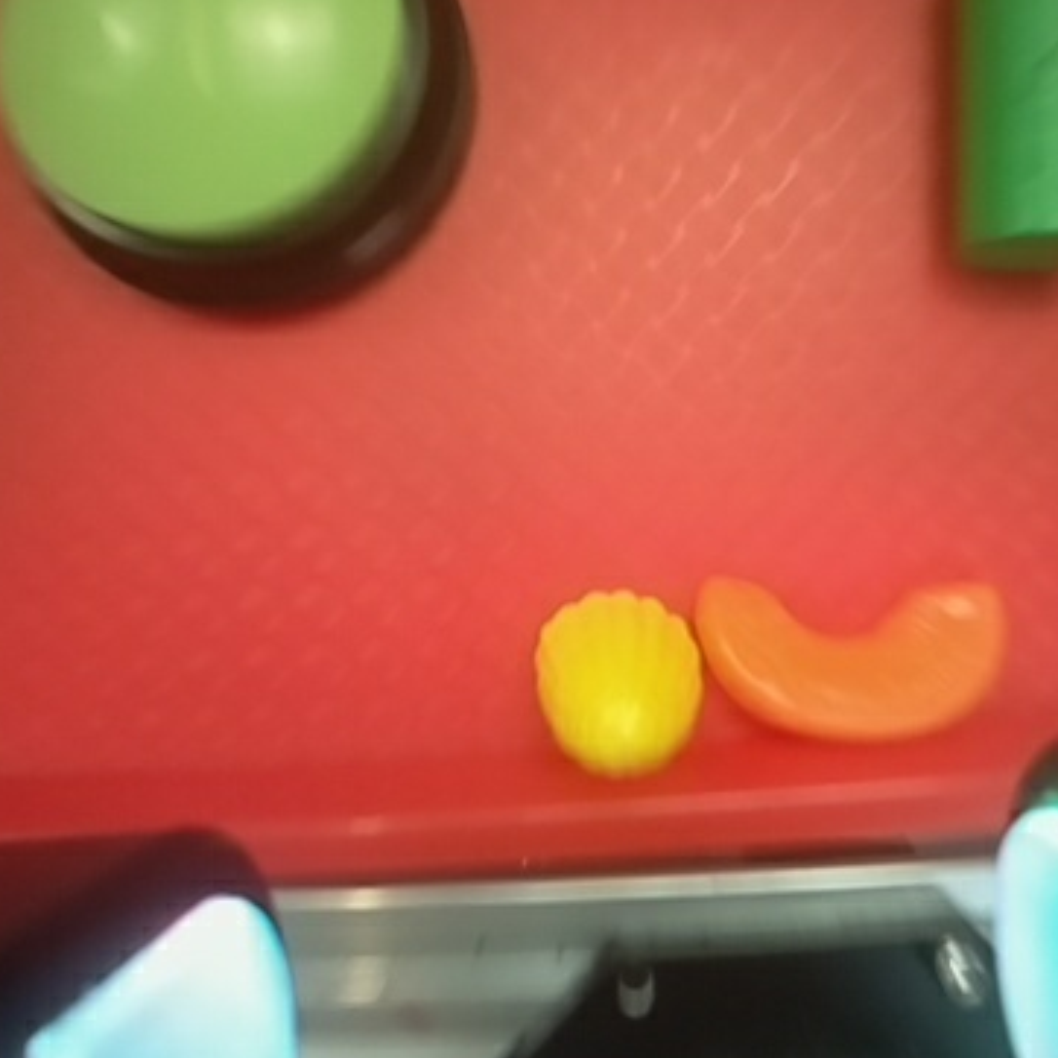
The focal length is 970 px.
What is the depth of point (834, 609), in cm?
19.4
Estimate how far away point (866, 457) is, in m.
0.193
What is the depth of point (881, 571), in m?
0.194
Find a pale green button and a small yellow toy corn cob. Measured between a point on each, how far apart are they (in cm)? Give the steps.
Pale green button: pixel (200, 33), depth ~ 14.8 cm
Small yellow toy corn cob: pixel (618, 682), depth ~ 16.2 cm
Difference across the image ~ 12.4 cm
Depth difference = 16.2 - 14.8 = 1.4 cm
Distance = sqrt(difference across the image**2 + depth difference**2) = sqrt(12.4**2 + 1.4**2) = 12.5 cm
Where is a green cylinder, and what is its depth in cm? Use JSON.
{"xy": [1047, 74], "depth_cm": 16.5}
